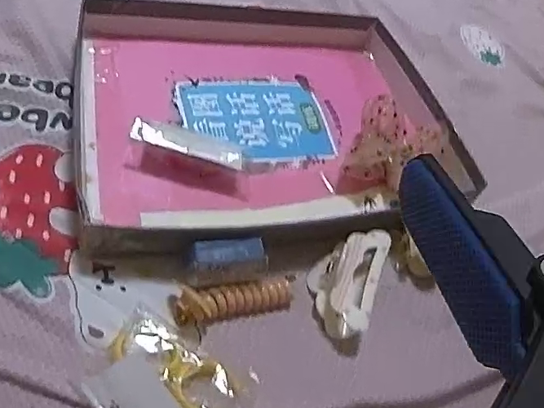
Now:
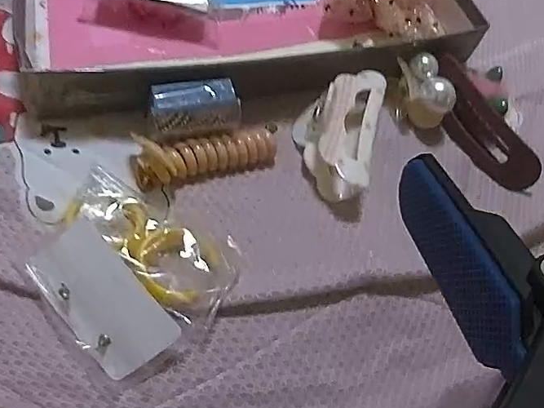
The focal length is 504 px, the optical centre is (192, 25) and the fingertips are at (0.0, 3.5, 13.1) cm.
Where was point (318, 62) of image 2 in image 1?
[334, 223]
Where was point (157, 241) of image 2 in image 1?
[192, 371]
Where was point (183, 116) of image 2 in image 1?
[219, 268]
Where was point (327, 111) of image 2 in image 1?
[339, 267]
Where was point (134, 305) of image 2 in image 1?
out of view
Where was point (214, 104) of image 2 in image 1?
[246, 260]
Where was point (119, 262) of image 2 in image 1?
[160, 385]
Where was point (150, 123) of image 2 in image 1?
[190, 272]
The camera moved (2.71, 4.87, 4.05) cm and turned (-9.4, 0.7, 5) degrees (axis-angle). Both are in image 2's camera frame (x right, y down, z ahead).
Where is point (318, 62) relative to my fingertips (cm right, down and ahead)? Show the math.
Same point in image 1: (334, 223)
Lens distortion: too large to triangulate
Depth ≈ 27.3 cm
Right of the camera ≈ 7.0 cm
Down from the camera ≈ 2.1 cm
From the fingertips = (right, down, depth) - fingertips = (7.0, 2.1, 27.3) - (0.0, 3.5, 13.1) = (7.0, -1.4, 14.2) cm
Between the fingers? no
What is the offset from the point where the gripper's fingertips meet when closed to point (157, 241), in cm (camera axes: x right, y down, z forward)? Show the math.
Same point in image 1: (192, 371)
Lens distortion: too large to triangulate
Depth ≈ 20.8 cm
Right of the camera ≈ -1.5 cm
Down from the camera ≈ 9.6 cm
From the fingertips = (right, down, depth) - fingertips = (-1.5, 9.6, 20.8) - (0.0, 3.5, 13.1) = (-1.5, 6.1, 7.7) cm
Between the fingers? no
